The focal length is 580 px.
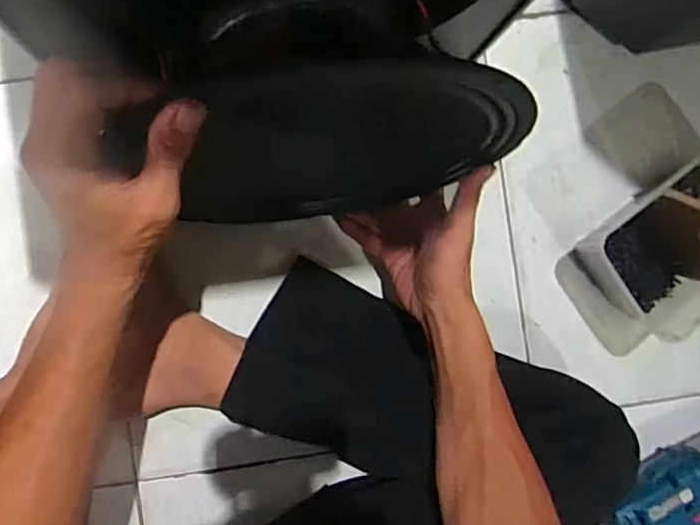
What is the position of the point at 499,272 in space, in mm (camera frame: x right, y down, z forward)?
(146, 10, 604)

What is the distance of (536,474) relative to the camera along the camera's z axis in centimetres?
45.3

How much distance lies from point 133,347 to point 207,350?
0.085m

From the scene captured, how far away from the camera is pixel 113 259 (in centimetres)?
31.0

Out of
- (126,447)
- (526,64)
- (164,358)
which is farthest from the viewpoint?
(526,64)

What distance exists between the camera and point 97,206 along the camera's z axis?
0.939ft

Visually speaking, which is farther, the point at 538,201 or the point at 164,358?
the point at 538,201

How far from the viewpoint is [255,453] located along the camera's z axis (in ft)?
1.827

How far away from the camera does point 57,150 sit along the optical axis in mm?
275

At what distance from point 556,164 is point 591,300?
140 mm

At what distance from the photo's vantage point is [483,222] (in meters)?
0.610

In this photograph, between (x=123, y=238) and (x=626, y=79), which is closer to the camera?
(x=123, y=238)

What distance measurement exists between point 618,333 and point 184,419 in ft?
1.439

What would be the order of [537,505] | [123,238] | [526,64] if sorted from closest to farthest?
[123,238] < [537,505] < [526,64]

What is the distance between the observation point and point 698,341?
61.4 centimetres

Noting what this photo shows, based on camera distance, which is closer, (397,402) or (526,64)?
(397,402)

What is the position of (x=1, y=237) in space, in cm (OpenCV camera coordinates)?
(-33.1, -2.3, 52.4)

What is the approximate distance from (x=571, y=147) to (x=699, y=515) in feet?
1.203

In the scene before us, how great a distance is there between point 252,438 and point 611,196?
43.0 centimetres

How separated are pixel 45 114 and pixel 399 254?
0.331 m

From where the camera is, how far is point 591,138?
623 millimetres

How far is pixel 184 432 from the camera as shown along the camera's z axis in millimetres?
549

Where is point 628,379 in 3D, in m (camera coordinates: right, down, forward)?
(0.278, 0.118, 0.623)
